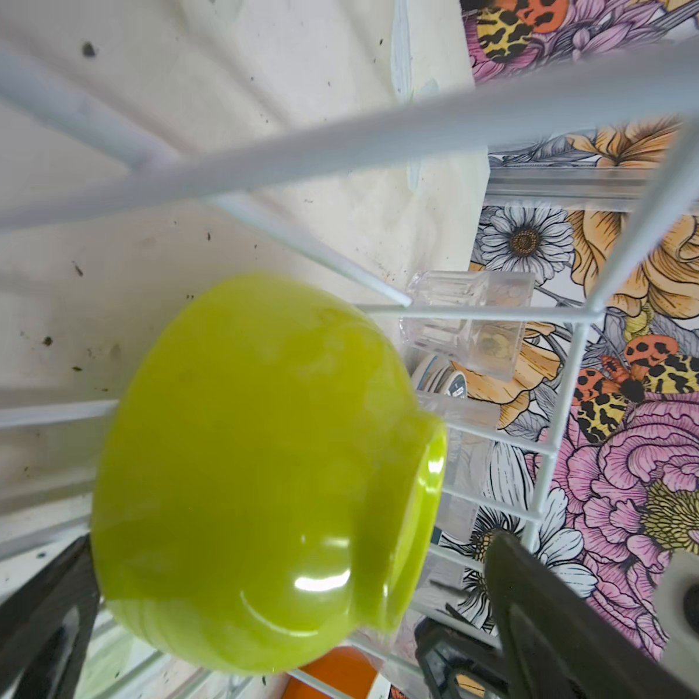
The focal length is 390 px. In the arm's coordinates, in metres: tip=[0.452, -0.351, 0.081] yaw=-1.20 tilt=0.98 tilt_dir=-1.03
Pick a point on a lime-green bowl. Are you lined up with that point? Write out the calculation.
Lime-green bowl: pixel (307, 547)
Going straight down, the gripper lands at: (292, 563)
Gap right in the picture ≈ -0.006 m (measured in the arm's xy plane; from this camera angle, the point appears right of the landing spot)
Gap up in the picture ≈ 0.013 m
Picture right, in the arm's axes = (cos(yaw), sin(yaw)) = (cos(-1.20), sin(-1.20)) = (0.362, -0.932)
Picture up, in the arm's axes = (-sin(yaw), cos(yaw)) = (0.932, 0.362)
Move = gap right * picture right + gap up * picture up = -0.006 * (0.362, -0.932) + 0.013 * (0.932, 0.362) = (0.010, 0.010) m
New position = tip + move = (0.452, -0.351) + (0.010, 0.010) = (0.462, -0.341) m
Length of the move = sqrt(0.010^2 + 0.010^2) = 0.014 m
Lined up (within 0.02 m)? 0.014 < 0.02, so yes
